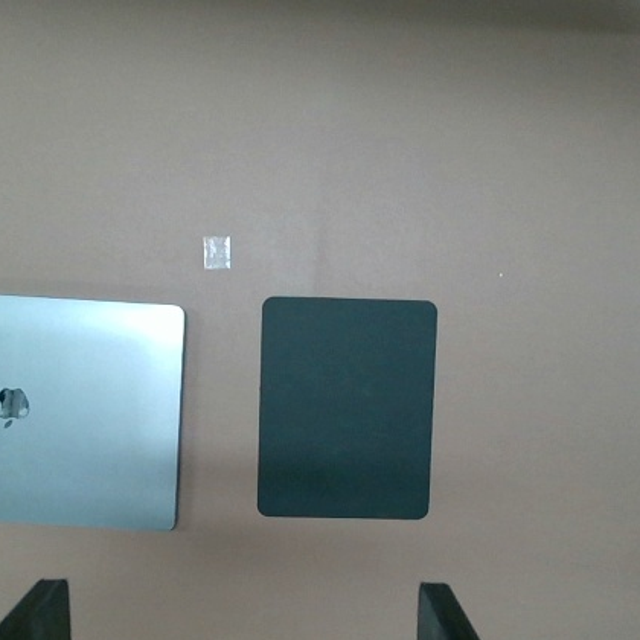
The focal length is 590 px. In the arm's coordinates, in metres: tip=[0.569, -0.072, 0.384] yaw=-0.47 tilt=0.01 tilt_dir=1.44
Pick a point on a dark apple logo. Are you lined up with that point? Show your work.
Dark apple logo: at (14, 407)
Where the gripper would land: (272, 404)
Error right in the picture: about -0.238 m
Error up in the picture: about 0.003 m
Picture right, in the arm's axes = (cos(yaw), sin(yaw)) = (cos(-0.47), sin(-0.47)) = (0.892, -0.453)
Picture up, in the arm's axes = (-sin(yaw), cos(yaw)) = (0.453, 0.892)
Move = error right * picture right + error up * picture up = -0.238 * (0.892, -0.453) + 0.003 * (0.453, 0.892) = (-0.211, 0.110) m
Goal = tip + move = (0.569, -0.072) + (-0.211, 0.110) = (0.358, 0.038) m
Length of the move = sqrt((-0.211)^2 + 0.110^2) = 0.238 m
Lined up (within 0.02 m)? 0.238 >= 0.02, so no
